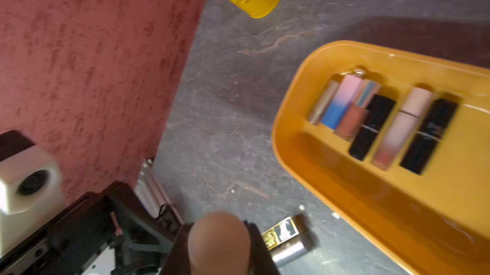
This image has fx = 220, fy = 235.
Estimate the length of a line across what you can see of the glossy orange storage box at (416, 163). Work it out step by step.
Physical span ~ 17.1 cm
Opposite edges: (396, 262), (439, 59)
Apparent span = sqrt((439 - 396)**2 + (262 - 59)**2) = 208 px
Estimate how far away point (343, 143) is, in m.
0.300
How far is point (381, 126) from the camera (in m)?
0.259
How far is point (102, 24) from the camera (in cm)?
56.6
